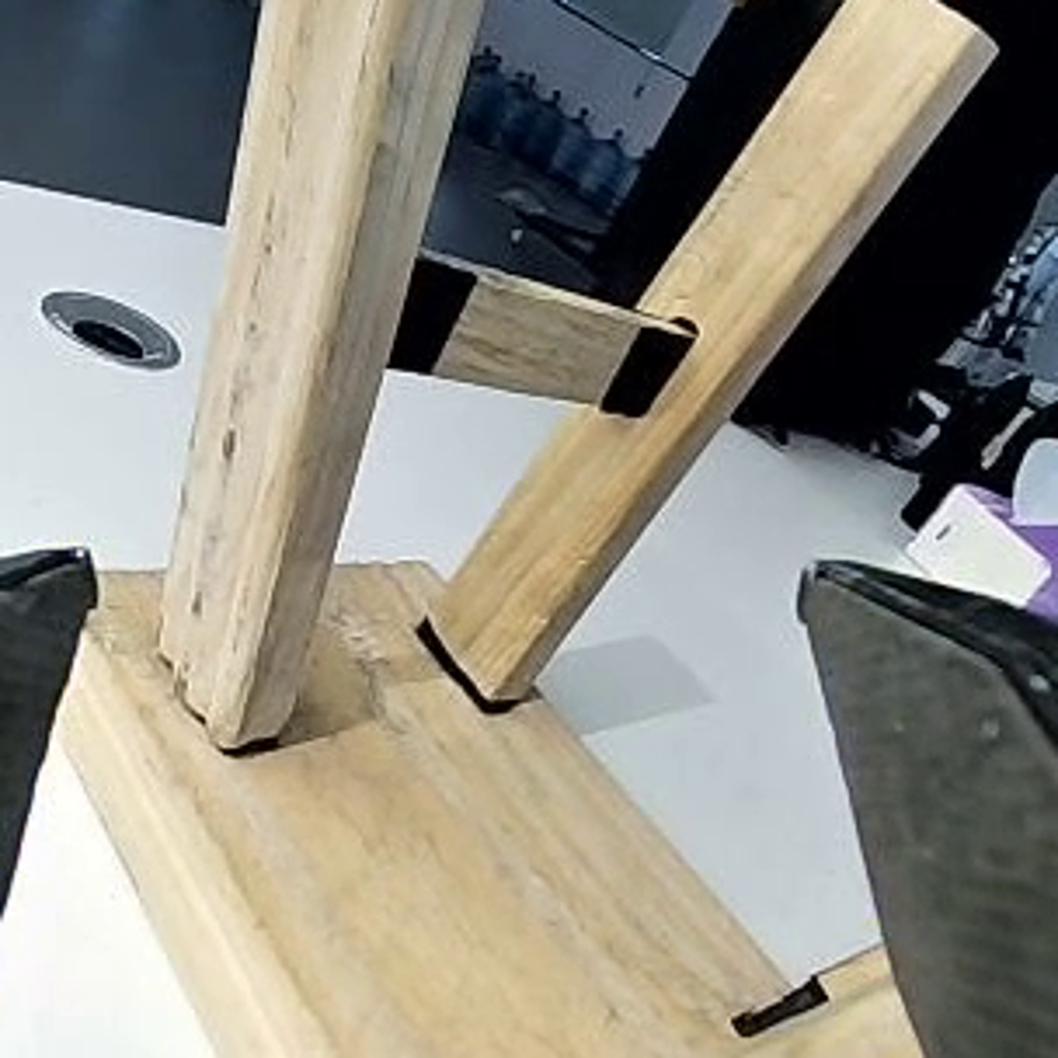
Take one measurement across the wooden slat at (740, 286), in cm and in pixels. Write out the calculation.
Actual size ≈ 22.0 cm
Endpoints: (470, 680), (936, 4)
Size in the image = √((936 - 470)² + (680 - 4)²) = 821 px
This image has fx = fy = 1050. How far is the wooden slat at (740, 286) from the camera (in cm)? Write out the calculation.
Distance from the camera = focal length × actual size / size in the image = 1050 × 22.0 / 821 = 28.1 cm
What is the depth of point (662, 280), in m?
0.300
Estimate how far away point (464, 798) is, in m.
0.277
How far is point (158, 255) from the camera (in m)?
0.534
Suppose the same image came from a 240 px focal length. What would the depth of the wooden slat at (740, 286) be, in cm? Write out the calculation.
Distance from the camera = focal length × actual size / size in the image = 240 × 22.0 / 821 = 6.4 cm
